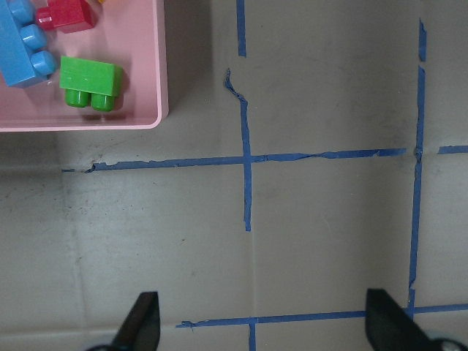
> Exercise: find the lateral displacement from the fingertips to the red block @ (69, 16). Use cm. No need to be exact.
Left by 21 centimeters.
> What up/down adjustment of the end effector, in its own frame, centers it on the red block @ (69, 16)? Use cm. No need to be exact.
Up by 22 centimeters.
